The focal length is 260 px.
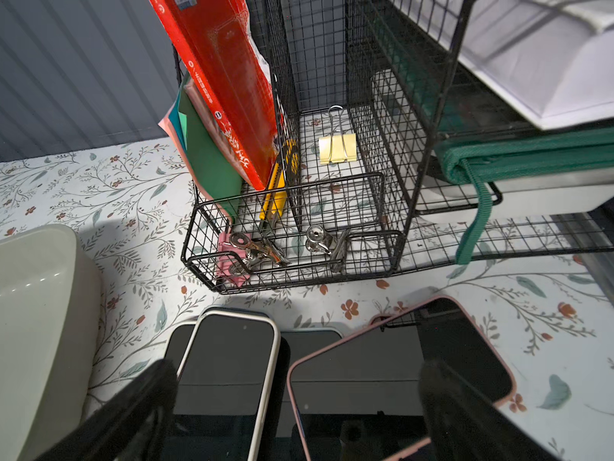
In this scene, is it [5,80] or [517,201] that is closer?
[517,201]

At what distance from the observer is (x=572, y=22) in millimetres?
114

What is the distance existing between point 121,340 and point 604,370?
1.365 feet

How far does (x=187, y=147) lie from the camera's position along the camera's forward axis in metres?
0.237

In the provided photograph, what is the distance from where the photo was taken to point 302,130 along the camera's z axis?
42.2 cm

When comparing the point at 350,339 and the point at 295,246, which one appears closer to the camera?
the point at 350,339

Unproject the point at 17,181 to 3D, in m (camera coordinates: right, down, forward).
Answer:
(-0.551, -0.087, 0.472)

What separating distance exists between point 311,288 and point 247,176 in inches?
6.00

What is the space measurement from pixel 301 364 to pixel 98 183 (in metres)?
0.449

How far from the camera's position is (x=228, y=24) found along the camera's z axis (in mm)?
283

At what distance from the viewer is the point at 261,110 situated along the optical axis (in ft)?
1.117

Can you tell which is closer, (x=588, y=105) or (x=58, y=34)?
(x=588, y=105)

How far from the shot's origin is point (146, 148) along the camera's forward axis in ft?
1.539

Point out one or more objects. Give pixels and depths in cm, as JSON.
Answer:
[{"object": "pink-rimmed phone", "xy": [362, 383], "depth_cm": 20.9}]

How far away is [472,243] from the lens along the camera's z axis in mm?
197

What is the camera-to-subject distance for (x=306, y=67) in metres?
0.404

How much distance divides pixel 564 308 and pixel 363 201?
200 mm

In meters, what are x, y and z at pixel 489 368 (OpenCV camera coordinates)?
(0.137, 0.097, 0.200)
